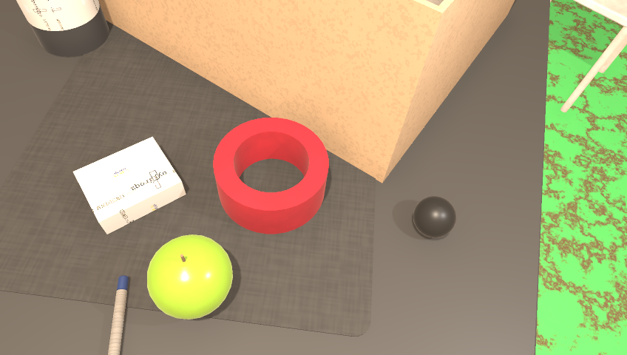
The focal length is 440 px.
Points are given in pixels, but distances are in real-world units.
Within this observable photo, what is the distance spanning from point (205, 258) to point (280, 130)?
164 mm

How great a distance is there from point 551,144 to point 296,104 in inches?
64.44

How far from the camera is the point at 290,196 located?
1.372 feet

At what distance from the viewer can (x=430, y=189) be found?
1.618ft

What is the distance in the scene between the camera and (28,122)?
509mm

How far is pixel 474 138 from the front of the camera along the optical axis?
0.540 metres

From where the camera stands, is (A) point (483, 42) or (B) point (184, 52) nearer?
(B) point (184, 52)

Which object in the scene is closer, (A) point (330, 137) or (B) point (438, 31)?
(B) point (438, 31)

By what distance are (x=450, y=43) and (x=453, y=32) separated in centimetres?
1.5

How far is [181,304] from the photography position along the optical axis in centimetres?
35.1

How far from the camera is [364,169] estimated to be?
1.630 feet

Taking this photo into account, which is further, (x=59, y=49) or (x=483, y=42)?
(x=483, y=42)

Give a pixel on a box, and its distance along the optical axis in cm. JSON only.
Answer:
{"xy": [129, 184], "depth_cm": 43.9}

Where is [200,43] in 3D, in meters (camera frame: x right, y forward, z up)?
(-0.134, 0.519, 0.159)

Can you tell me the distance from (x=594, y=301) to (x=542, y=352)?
276 millimetres

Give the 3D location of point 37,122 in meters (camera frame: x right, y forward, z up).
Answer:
(-0.321, 0.510, 0.064)

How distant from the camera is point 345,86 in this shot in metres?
0.423

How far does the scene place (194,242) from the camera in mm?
369

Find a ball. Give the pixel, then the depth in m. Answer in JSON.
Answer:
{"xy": [434, 217], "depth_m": 0.428}
